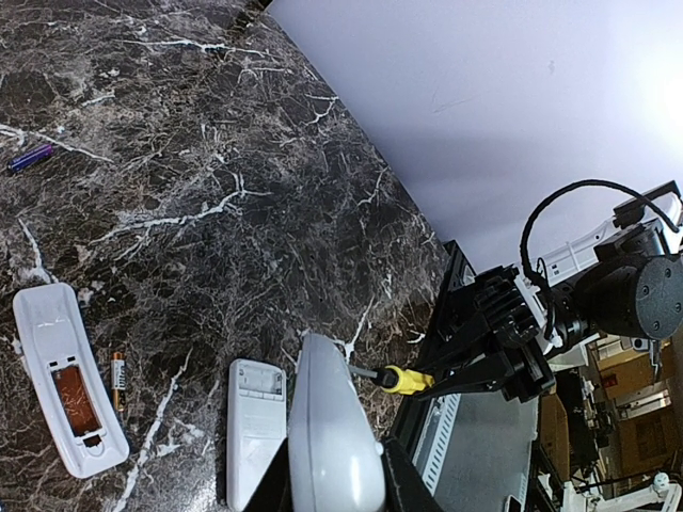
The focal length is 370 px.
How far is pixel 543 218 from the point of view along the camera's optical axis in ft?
2.33

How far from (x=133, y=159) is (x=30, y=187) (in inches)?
4.25

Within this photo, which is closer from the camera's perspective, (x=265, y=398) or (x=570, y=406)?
(x=265, y=398)

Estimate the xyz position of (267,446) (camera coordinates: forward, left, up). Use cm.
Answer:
(27.5, 5.4, -15.8)

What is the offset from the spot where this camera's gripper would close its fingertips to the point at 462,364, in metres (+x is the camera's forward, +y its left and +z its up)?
(0.175, -0.100, -0.030)

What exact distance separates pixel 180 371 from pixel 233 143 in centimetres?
27.5

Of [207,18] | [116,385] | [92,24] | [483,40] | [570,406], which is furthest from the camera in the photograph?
[570,406]

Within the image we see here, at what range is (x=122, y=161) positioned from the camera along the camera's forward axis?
299mm

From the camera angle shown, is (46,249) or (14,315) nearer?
(14,315)

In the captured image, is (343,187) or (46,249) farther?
(343,187)

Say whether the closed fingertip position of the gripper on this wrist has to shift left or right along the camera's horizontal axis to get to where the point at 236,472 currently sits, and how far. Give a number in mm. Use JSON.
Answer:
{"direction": "left", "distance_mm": 78}

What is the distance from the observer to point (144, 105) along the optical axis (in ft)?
1.11

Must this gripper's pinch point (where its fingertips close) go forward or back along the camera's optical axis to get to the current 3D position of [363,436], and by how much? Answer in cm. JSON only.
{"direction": "back", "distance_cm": 2.4}

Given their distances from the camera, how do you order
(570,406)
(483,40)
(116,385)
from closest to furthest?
(116,385) < (483,40) < (570,406)

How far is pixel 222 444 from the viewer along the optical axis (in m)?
0.27

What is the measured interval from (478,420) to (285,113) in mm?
614

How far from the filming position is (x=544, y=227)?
2.363 ft

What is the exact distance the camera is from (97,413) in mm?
191

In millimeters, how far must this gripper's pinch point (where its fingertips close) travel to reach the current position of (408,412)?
403

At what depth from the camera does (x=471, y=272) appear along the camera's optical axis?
2.679 ft

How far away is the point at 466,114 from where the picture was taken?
26.75 inches

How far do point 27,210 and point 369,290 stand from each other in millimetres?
415

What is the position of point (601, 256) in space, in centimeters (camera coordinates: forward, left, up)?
(27.7, -25.0, 0.1)

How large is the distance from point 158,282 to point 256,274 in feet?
0.35

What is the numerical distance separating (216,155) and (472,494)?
0.62 metres

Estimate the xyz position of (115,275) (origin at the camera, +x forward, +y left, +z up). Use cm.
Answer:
(25.9, 17.4, -1.5)

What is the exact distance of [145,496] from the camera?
0.20 m
